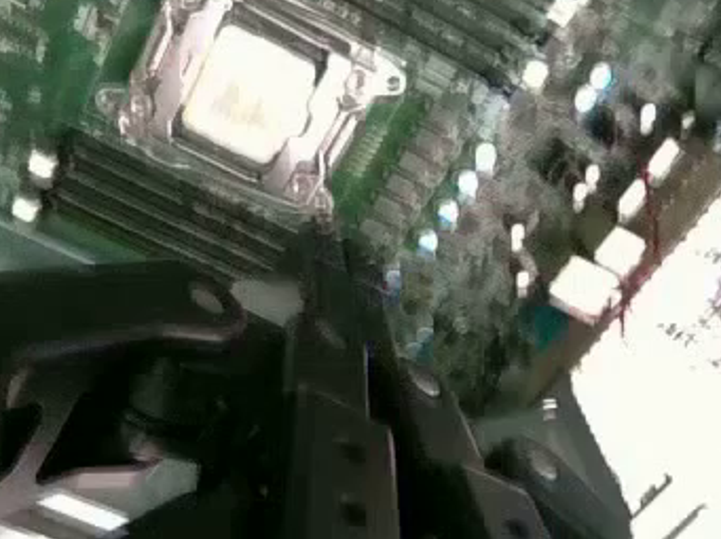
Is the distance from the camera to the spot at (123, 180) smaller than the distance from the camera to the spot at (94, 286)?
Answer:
nope
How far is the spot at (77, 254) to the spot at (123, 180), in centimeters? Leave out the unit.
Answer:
4.3
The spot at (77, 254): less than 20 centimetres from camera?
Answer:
nope
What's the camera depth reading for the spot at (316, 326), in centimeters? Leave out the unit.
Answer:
11.9
